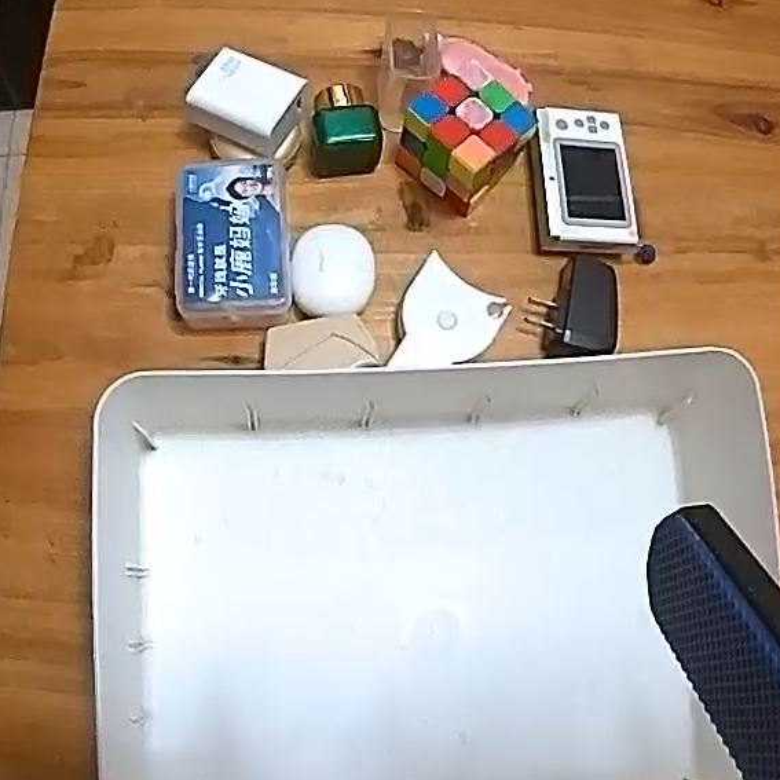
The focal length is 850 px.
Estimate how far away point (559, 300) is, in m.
0.45
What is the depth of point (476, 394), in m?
0.40
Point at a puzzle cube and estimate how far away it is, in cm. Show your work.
Location: (464, 138)
Edges: (412, 98), (507, 167)
Size in pixels = √((507 - 412)² + (167 - 98)²) = 117 px
True size ≈ 6.3 cm
Depth = focal length · true size / size in pixels = 850 · 6.3 / 117 = 45.8 cm
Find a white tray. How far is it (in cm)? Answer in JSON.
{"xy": [388, 672], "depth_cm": 38.5}
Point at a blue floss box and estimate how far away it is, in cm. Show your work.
Location: (234, 279)
Edges: (229, 162), (233, 325)
Size in pixels = √((233 - 229)² + (325 - 162)²) = 163 px
True size ≈ 8.9 cm
Depth = focal length · true size / size in pixels = 850 · 8.9 / 163 = 46.4 cm
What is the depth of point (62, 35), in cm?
52.6
